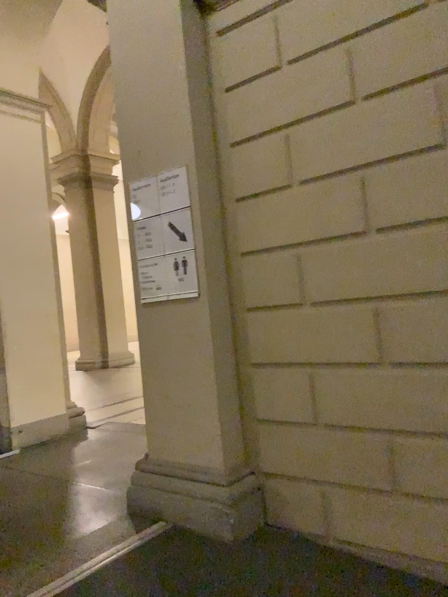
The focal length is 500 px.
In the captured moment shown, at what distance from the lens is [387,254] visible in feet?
6.82

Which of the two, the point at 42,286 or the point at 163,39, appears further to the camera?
the point at 42,286

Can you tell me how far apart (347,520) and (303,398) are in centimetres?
56

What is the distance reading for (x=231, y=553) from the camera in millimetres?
2244

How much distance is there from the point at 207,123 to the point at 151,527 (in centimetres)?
208

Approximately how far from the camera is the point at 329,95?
221cm

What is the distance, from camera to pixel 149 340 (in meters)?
2.72

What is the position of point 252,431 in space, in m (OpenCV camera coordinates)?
(0.15, 0.71, 2.53)

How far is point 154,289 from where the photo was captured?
2693mm

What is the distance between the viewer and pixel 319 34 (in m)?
2.23

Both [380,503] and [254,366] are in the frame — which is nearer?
[380,503]

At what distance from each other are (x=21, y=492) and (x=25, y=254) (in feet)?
7.23

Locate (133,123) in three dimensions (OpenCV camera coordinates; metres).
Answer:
(-0.50, -0.94, 2.77)

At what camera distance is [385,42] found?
2.05 metres

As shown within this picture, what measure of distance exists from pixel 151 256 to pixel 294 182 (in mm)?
872

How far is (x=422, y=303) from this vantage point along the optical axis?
199 centimetres

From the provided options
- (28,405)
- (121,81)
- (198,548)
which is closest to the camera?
(198,548)

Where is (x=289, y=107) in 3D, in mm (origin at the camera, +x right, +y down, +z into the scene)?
(312, -870, 2334)

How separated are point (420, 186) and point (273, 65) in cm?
95

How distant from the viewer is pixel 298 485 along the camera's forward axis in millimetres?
2373

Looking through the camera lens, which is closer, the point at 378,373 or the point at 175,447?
the point at 378,373

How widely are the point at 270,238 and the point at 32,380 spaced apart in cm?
306

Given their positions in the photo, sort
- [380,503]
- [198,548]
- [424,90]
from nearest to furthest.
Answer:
[424,90] → [380,503] → [198,548]
